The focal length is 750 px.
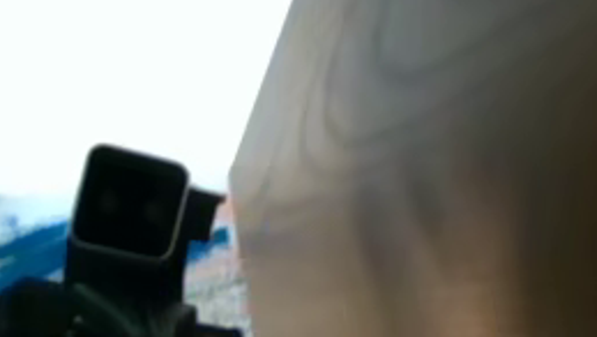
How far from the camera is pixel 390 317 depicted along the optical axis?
0.384 meters

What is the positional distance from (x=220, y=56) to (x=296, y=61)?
7.57 inches

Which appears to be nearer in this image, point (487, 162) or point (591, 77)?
point (591, 77)

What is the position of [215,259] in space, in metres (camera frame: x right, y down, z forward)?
(-0.138, 0.155, 1.266)

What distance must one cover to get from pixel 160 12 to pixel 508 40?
419 mm

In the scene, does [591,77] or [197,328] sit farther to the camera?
[197,328]

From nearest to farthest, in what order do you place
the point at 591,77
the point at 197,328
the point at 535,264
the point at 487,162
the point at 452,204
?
the point at 591,77 < the point at 535,264 < the point at 487,162 < the point at 452,204 < the point at 197,328

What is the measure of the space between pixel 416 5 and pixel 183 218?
0.129 m

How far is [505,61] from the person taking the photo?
23.6 centimetres

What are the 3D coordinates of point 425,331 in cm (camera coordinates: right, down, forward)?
(5.9, 7.5, 33.8)

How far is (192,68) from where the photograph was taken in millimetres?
744

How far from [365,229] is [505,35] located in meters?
0.196

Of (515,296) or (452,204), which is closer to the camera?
(515,296)

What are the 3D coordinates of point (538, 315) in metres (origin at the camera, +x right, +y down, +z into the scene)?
(0.076, 0.047, 0.232)

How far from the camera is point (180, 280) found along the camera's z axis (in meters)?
0.321

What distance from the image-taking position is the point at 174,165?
0.315m

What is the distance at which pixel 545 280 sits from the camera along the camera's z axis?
226 millimetres

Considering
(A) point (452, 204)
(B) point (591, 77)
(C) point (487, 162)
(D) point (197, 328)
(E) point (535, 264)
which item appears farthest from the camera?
(D) point (197, 328)

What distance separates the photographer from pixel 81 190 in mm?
308

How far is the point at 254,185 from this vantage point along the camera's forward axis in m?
0.813

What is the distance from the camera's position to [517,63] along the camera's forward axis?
23.0 cm

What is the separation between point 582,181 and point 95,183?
0.192m

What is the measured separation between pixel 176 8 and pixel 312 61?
160 millimetres
